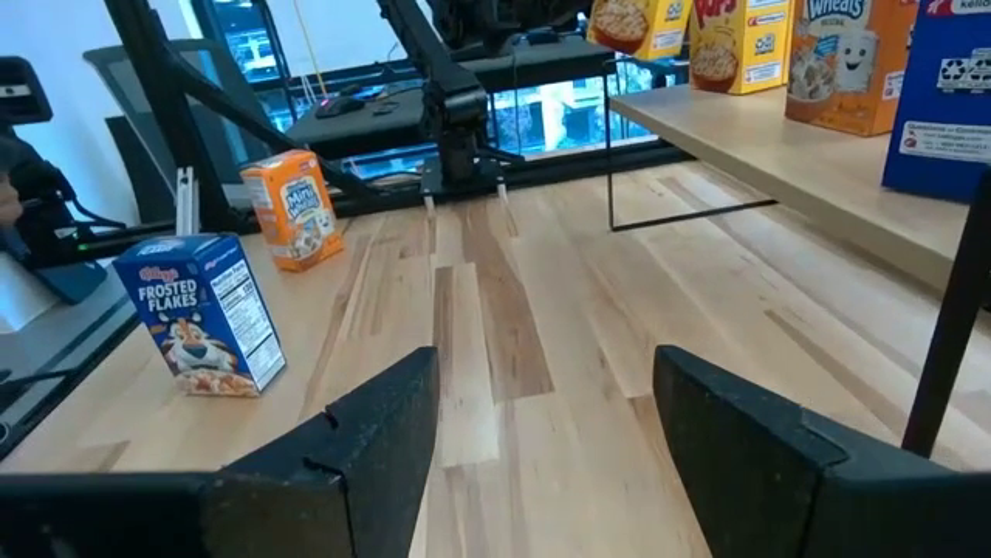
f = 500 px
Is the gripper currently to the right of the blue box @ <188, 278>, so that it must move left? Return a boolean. True
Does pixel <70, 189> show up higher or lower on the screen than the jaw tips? Higher
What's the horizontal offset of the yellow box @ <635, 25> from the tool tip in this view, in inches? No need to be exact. Right: 4 inches
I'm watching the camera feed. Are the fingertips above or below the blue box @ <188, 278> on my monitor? Below
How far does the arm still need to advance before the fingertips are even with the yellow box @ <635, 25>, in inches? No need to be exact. 14 inches
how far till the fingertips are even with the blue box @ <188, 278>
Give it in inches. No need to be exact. 9 inches
